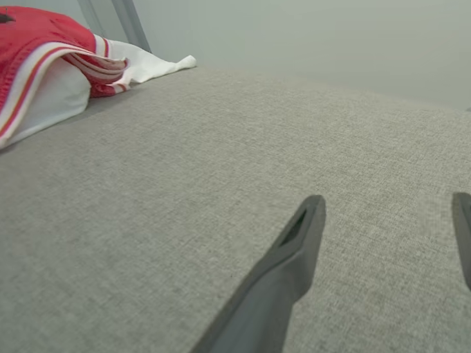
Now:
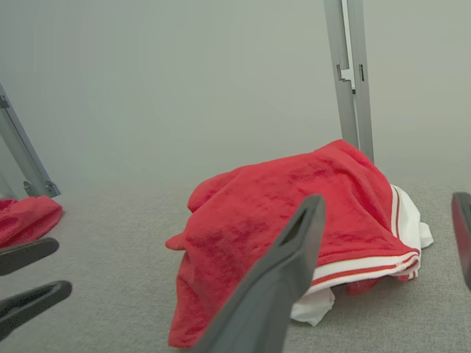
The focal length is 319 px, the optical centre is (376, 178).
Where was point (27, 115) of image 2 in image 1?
out of view
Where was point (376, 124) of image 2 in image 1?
out of view
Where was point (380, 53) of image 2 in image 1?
out of view
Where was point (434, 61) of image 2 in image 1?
out of view
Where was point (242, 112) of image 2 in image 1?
out of view
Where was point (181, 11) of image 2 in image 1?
out of view
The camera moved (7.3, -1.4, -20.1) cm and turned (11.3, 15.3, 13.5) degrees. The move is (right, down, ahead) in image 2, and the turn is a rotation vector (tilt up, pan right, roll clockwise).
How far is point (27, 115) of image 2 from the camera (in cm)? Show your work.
Match in image 1: out of view, so can't triangulate
Depth ≈ 89.4 cm
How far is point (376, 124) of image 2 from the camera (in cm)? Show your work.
Match in image 1: out of view, so can't triangulate
Depth ≈ 76.8 cm
